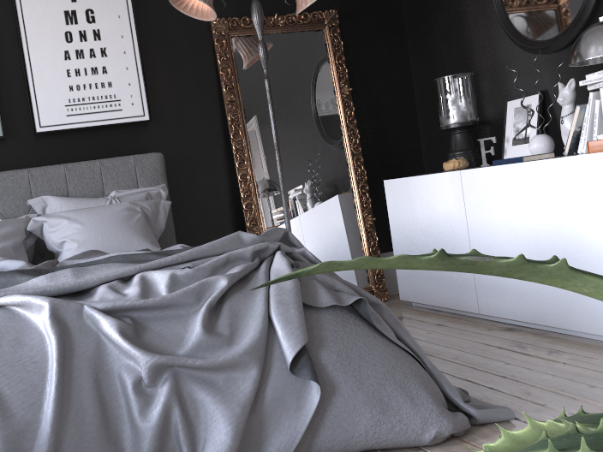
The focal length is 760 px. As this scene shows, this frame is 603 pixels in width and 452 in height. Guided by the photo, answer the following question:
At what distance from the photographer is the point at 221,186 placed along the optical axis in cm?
541

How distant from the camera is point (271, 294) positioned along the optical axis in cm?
264

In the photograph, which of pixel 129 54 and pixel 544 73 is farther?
pixel 129 54

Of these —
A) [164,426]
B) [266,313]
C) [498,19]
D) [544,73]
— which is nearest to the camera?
[164,426]

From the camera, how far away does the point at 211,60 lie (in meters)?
5.39

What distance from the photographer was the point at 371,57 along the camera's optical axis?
5.86 m

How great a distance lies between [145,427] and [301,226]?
10.6 feet

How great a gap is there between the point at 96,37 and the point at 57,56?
29 cm

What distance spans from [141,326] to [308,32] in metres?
3.62

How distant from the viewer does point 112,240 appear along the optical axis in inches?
171

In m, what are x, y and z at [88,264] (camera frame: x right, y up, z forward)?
(-0.83, -0.15, 2.91)

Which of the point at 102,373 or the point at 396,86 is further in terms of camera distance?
the point at 396,86

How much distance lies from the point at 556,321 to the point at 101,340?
239 centimetres

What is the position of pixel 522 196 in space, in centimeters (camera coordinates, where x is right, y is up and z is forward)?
(113, 15, 396)

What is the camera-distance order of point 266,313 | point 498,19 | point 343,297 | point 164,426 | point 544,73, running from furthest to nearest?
point 498,19, point 544,73, point 343,297, point 266,313, point 164,426

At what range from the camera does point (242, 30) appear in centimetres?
541

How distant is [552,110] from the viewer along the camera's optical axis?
4621 millimetres

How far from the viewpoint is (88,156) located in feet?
16.6

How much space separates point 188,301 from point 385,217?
11.5 ft

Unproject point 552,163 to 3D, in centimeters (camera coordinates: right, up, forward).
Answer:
(120, 30, 373)

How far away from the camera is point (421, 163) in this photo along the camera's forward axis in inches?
237

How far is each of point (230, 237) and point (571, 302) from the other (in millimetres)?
1762

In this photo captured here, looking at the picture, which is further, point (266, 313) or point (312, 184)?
point (312, 184)
